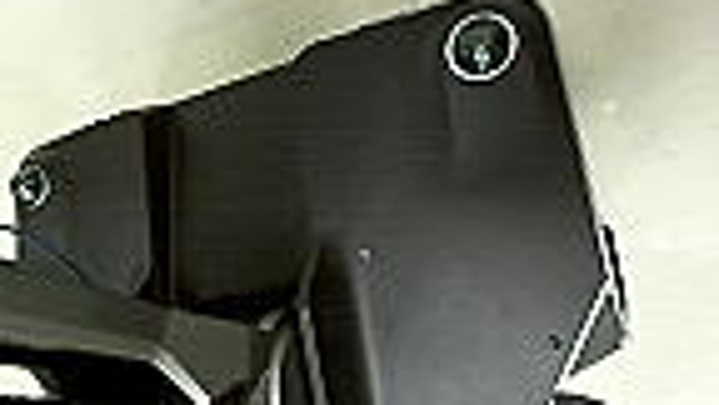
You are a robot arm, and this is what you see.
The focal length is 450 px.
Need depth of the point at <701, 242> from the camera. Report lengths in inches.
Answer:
22.1 in
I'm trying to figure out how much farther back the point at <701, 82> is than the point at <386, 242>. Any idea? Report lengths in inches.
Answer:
6.9 in
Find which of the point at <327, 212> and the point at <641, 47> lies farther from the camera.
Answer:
The point at <641, 47>
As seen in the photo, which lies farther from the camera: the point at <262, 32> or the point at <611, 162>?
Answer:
The point at <262, 32>
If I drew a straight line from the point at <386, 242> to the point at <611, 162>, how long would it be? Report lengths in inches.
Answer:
14.5 in
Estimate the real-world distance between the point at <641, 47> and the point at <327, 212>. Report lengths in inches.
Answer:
18.0 in
